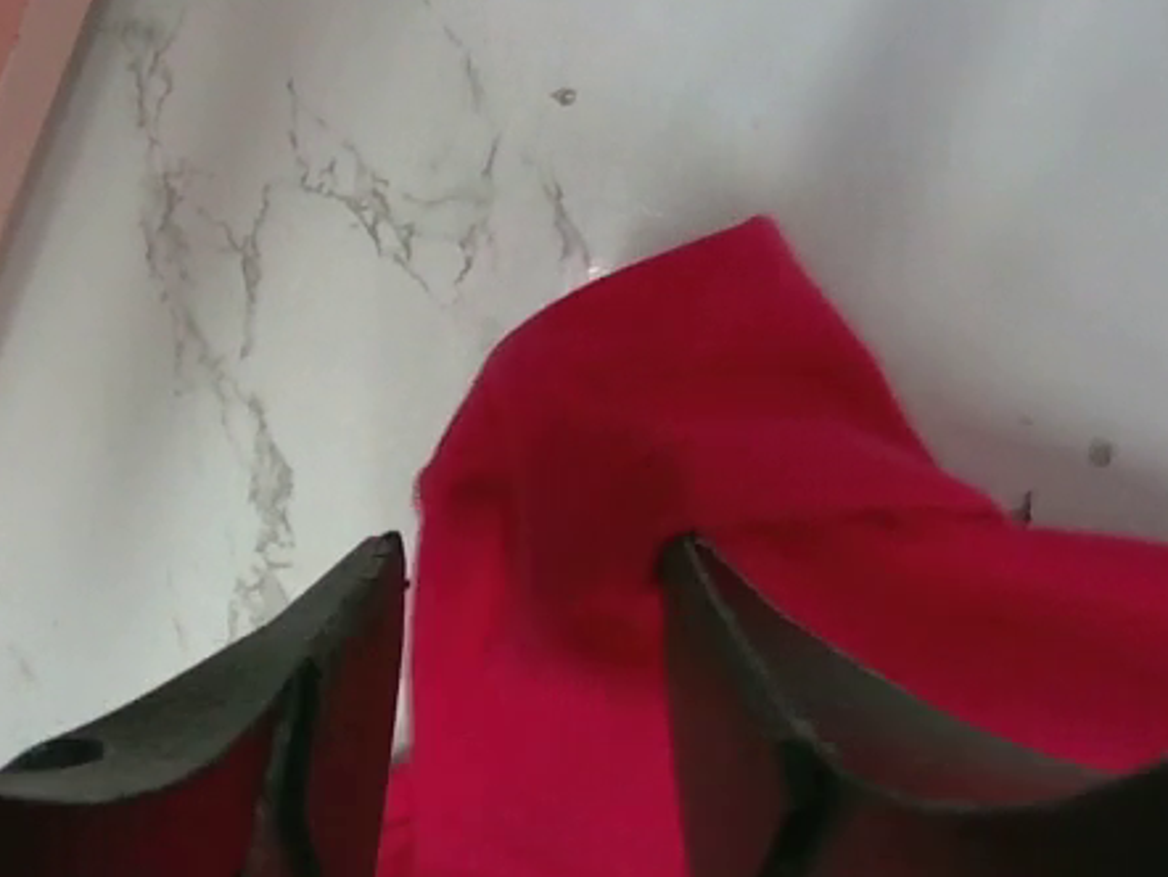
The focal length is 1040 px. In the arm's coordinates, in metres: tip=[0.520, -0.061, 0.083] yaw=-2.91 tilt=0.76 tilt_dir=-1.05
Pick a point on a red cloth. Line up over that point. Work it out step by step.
Red cloth: at (693, 392)
Going straight down, the gripper lands at: (576, 512)
Offset right in the picture ≈ 0.018 m
Offset up in the picture ≈ 0.019 m
Picture right, in the arm's axes = (cos(yaw), sin(yaw)) = (cos(-2.91), sin(-2.91)) = (-0.973, -0.230)
Picture up, in the arm's axes = (-sin(yaw), cos(yaw)) = (0.230, -0.973)
Move = offset right × picture right + offset up × picture up = 0.018 × (-0.973, -0.230) + 0.019 × (0.230, -0.973) = (-0.013, -0.023) m
Target = tip + move = (0.520, -0.061) + (-0.013, -0.023) = (0.507, -0.084) m
Length of the move = √((-0.013)² + (-0.023)²) = 0.026 m
Already lined up (within 0.02 m)? 0.026 ≥ 0.02, so no
